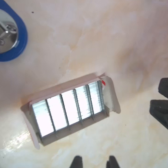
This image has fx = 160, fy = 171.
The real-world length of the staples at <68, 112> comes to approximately 8.7 cm.
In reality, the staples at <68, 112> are 4.7 cm wide.
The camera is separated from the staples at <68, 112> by 15.1 cm.
